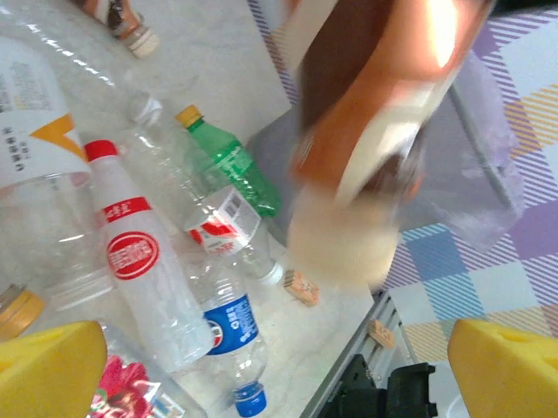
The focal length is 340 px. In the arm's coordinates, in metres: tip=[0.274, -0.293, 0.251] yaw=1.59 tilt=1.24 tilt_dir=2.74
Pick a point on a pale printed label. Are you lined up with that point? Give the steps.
Pale printed label: pixel (227, 231)
Going straight down, the gripper lands at: (1, 396)
Gap right in the image ~ 0.123 m
Gap up in the image ~ 0.152 m
Image right, in the arm's axes = (cos(yaw), sin(yaw)) = (cos(1.59), sin(1.59)) = (-0.019, 1.000)
Image up, in the arm's axes = (-sin(yaw), cos(yaw)) = (-1.000, -0.019)
Move = gap right * image right + gap up * image up = 0.123 * (-0.019, 1.000) + 0.152 * (-1.000, -0.019) = (-0.154, 0.120) m
Goal = tip + move = (0.274, -0.293) + (-0.154, 0.120) = (0.120, -0.173) m
Length of the move = sqrt((-0.154)**2 + 0.120**2) = 0.195 m
Lined up (within 0.02 m)? 0.195 >= 0.02, so no
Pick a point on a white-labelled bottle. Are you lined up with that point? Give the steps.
White-labelled bottle: pixel (175, 333)
Going straight down, the gripper lands at: (1, 396)
Gap right in the image ~ 0.086 m
Gap up in the image ~ 0.046 m
Image right, in the arm's axes = (cos(yaw), sin(yaw)) = (cos(1.59), sin(1.59)) = (-0.019, 1.000)
Image up, in the arm's axes = (-sin(yaw), cos(yaw)) = (-1.000, -0.019)
Move = gap right * image right + gap up * image up = 0.086 * (-0.019, 1.000) + 0.046 * (-1.000, -0.019) = (-0.048, 0.085) m
Goal = tip + move = (0.274, -0.293) + (-0.048, 0.085) = (0.226, -0.208) m
Length of the move = sqrt((-0.048)**2 + 0.085**2) = 0.098 m
Lined up (within 0.02 m)? 0.098 >= 0.02, so no
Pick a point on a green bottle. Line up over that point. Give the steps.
Green bottle: pixel (220, 144)
Going straight down, the gripper lands at: (1, 396)
Gap right in the image ~ 0.099 m
Gap up in the image ~ 0.251 m
Image right, in the arm's axes = (cos(yaw), sin(yaw)) = (cos(1.59), sin(1.59)) = (-0.019, 1.000)
Image up, in the arm's axes = (-sin(yaw), cos(yaw)) = (-1.000, -0.019)
Move = gap right * image right + gap up * image up = 0.099 * (-0.019, 1.000) + 0.251 * (-1.000, -0.019) = (-0.253, 0.094) m
Goal = tip + move = (0.274, -0.293) + (-0.253, 0.094) = (0.021, -0.199) m
Length of the move = sqrt((-0.253)**2 + 0.094**2) = 0.270 m
Lined up already (within 0.02 m)? 0.270 >= 0.02, so no
